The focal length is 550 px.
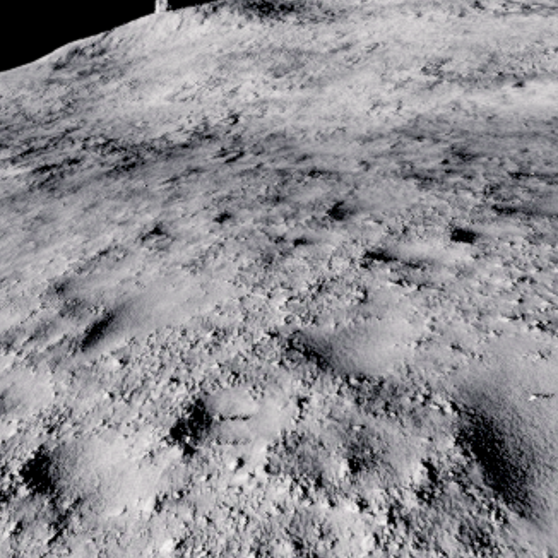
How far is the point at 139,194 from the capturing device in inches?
487

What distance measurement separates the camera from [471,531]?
241cm

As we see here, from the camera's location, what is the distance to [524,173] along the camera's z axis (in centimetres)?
901

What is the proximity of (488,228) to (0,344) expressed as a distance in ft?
18.3

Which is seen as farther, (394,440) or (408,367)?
(408,367)

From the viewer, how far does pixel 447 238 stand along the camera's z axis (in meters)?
6.42

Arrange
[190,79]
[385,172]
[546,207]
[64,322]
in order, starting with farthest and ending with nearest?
1. [190,79]
2. [385,172]
3. [546,207]
4. [64,322]

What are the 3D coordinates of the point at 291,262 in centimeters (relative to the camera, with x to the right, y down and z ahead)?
(15, -15, 654)

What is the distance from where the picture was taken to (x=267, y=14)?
70.1 metres

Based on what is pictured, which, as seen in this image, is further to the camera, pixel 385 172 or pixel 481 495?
pixel 385 172

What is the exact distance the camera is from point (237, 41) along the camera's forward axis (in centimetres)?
5836

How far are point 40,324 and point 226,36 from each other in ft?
206

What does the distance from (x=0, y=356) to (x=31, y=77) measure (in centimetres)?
6155

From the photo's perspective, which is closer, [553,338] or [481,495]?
[481,495]

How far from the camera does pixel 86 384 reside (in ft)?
15.0

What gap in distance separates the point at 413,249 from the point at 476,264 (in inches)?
35.8

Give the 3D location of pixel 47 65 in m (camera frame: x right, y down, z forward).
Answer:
(-26.07, -23.27, 66.94)

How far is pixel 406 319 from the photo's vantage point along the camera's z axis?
15.1ft

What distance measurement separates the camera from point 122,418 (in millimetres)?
3944

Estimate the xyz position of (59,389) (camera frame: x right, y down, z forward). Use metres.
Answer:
(-1.87, 0.96, 4.60)

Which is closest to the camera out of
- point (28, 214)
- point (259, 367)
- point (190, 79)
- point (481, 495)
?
point (481, 495)

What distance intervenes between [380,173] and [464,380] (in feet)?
24.7

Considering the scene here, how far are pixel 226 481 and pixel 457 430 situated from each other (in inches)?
54.9
